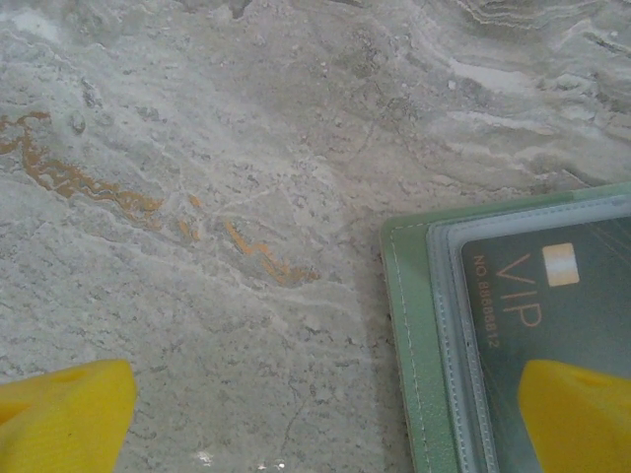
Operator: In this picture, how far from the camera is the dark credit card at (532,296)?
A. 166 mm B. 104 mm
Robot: B. 104 mm
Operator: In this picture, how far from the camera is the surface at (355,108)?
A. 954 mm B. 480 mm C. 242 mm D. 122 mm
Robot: D. 122 mm
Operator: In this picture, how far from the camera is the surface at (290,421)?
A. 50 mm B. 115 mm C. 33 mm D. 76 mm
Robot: B. 115 mm
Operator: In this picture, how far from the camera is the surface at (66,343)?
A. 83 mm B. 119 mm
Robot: B. 119 mm
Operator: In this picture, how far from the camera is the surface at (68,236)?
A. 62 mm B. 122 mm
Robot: B. 122 mm
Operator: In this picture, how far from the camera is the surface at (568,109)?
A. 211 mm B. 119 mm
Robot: B. 119 mm
